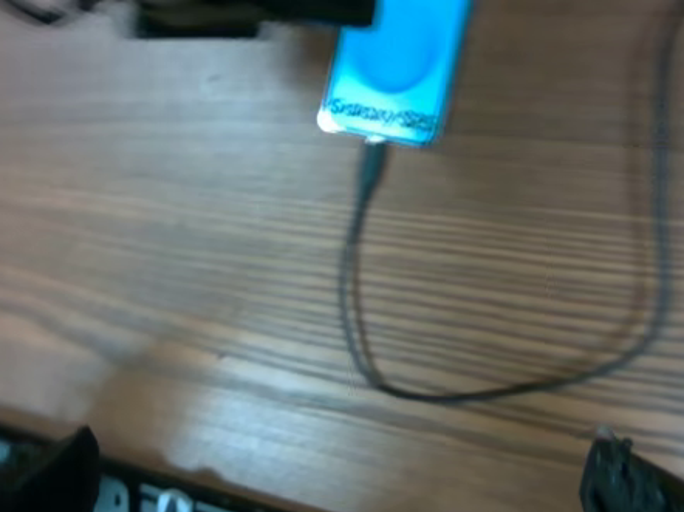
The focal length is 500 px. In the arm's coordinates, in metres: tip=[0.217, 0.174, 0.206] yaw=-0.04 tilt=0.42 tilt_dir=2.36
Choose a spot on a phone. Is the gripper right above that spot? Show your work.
Phone: pixel (393, 71)
Where the gripper would land: (457, 284)
Gap right in the picture: about -0.040 m
Gap up in the picture: about 0.123 m
Picture right, in the arm's axes = (cos(yaw), sin(yaw)) = (cos(-0.04), sin(-0.04)) = (0.999, -0.040)
Picture up, in the arm's axes = (-sin(yaw), cos(yaw)) = (0.040, 0.999)
Move = gap right * picture right + gap up * picture up = -0.040 * (0.999, -0.040) + 0.123 * (0.040, 0.999) = (-0.035, 0.124) m
Goal = tip + move = (0.217, 0.174) + (-0.035, 0.124) = (0.182, 0.298) m
Distance to move = sqrt((-0.035)^2 + 0.124^2) = 0.129 m
Lined up (within 0.02 m)? 0.129 >= 0.02, so no
